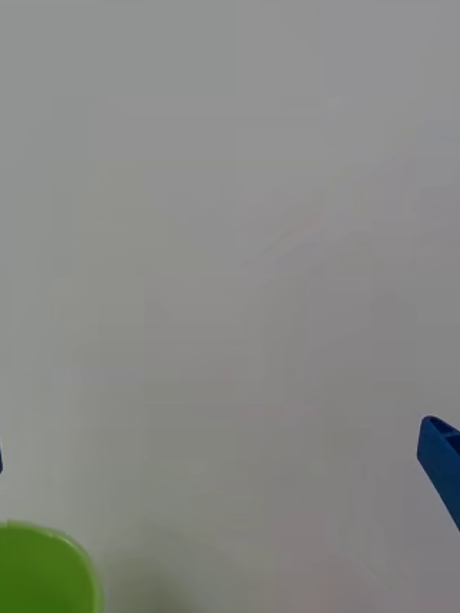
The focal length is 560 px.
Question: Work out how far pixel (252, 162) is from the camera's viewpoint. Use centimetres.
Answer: 29.8 cm

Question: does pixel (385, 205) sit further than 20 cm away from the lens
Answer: yes

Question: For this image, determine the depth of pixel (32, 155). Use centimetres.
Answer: 39.7 cm

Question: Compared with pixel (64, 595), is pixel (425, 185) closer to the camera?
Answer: yes

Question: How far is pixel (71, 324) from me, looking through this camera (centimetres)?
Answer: 41.4 cm

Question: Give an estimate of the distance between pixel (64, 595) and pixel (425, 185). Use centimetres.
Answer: 32.6 cm

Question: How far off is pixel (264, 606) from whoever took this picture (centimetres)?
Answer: 36.2 cm

